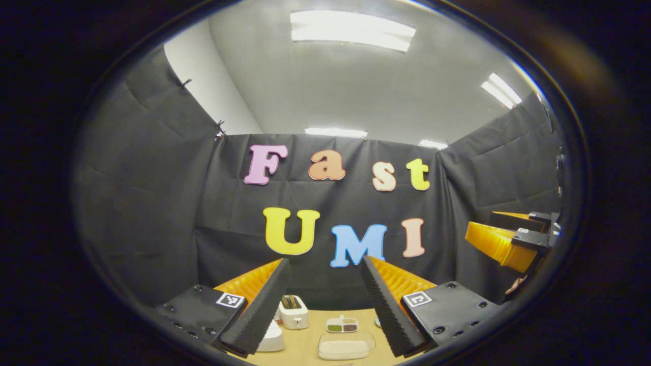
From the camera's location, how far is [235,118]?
2.238m

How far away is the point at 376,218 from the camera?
110.0 centimetres

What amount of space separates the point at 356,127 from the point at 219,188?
2730 mm

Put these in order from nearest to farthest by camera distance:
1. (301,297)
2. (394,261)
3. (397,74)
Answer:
(301,297) → (394,261) → (397,74)

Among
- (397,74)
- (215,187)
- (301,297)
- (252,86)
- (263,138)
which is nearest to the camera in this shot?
(301,297)

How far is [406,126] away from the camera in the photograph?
8.809 feet

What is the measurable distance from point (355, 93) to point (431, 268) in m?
2.726

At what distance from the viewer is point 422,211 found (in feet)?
3.750

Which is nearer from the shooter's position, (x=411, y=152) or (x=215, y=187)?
(x=215, y=187)

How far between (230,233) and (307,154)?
0.914 m

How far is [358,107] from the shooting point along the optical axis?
8.030ft

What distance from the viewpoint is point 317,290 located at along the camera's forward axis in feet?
2.941

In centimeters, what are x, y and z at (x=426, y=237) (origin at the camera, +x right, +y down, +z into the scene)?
(80.2, 48.2, 105.8)

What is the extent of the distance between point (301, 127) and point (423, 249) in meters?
3.130

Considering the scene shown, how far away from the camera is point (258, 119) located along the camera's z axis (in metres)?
2.919

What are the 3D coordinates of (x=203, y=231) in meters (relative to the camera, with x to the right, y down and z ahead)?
(-0.969, 0.413, 0.953)

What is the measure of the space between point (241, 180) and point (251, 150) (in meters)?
0.312

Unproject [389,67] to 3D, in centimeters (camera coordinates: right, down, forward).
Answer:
(85.4, -182.0, 153.4)

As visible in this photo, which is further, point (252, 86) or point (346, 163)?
point (252, 86)

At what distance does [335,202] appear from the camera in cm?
112.7

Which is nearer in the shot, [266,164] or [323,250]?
[323,250]

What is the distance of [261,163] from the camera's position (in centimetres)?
121.3

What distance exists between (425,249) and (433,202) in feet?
1.486
